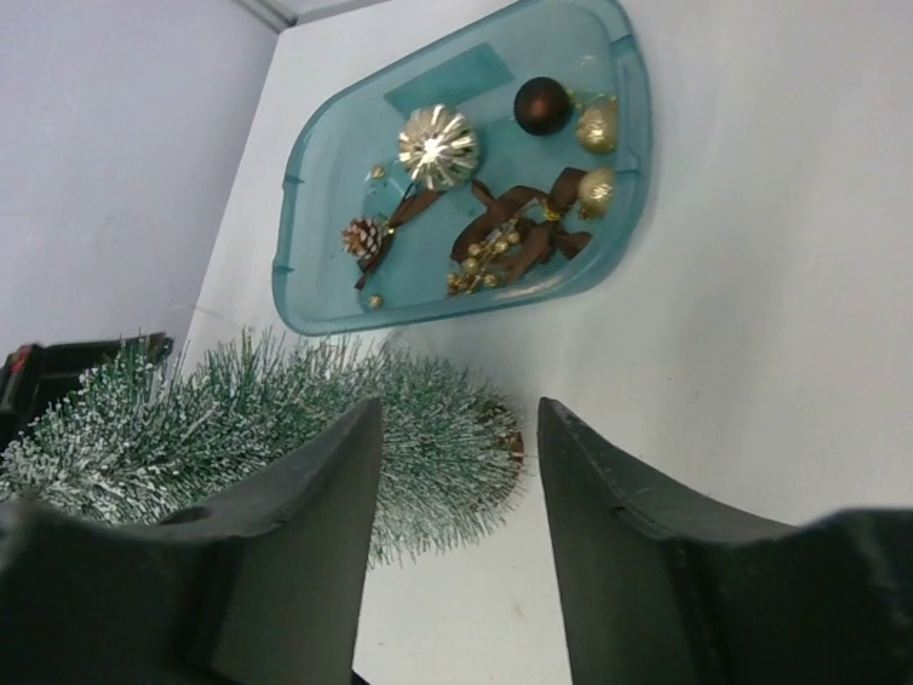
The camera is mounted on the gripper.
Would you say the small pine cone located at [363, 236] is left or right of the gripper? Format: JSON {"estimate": "left"}
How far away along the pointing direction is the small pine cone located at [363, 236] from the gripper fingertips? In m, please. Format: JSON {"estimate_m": 0.357}
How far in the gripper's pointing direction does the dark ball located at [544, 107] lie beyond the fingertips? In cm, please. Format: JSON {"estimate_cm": 36.1}
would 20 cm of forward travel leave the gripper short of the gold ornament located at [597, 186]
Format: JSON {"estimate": true}
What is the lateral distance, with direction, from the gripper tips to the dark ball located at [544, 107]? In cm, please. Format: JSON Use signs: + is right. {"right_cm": 6.9}
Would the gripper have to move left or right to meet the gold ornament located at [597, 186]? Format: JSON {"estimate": "right"}
